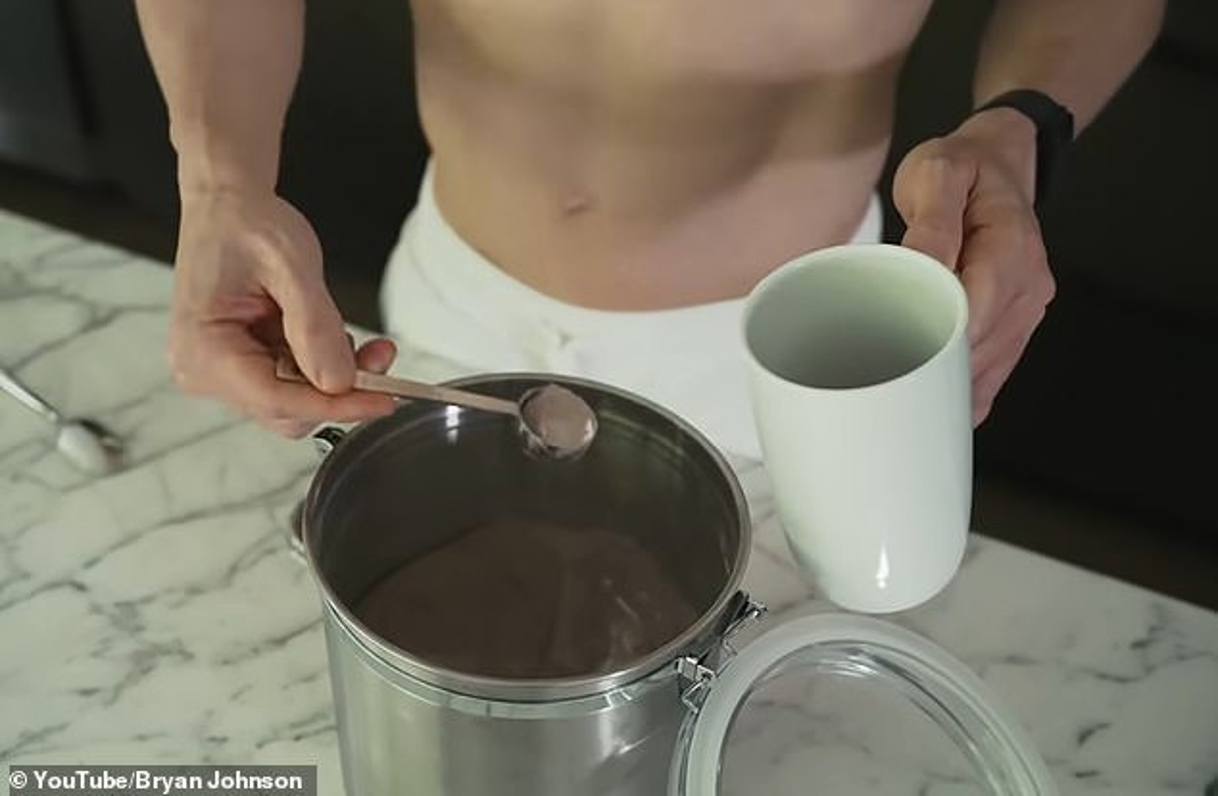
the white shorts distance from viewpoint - 1298 millimeters.
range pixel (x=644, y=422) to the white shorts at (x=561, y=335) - 306 millimeters.
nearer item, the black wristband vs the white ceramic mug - The white ceramic mug.
